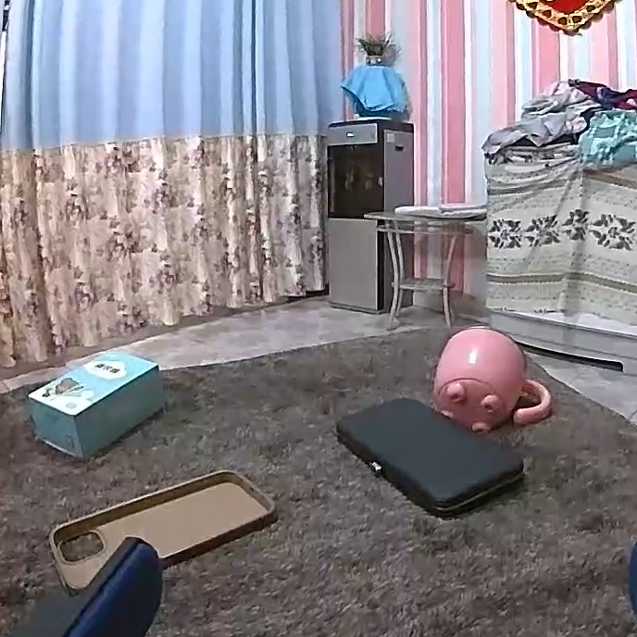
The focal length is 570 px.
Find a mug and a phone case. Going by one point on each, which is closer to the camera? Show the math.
Mug: at (485, 378), depth ~ 46.8 cm
Phone case: at (166, 526), depth ~ 35.2 cm
Depths: 35.2 < 46.8
Answer: phone case
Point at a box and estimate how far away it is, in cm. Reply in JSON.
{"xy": [96, 401], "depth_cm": 43.2}
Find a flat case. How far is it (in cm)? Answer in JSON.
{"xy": [430, 452], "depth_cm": 42.2}
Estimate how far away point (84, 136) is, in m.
2.07
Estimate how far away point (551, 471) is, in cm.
41.5
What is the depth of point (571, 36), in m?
2.23
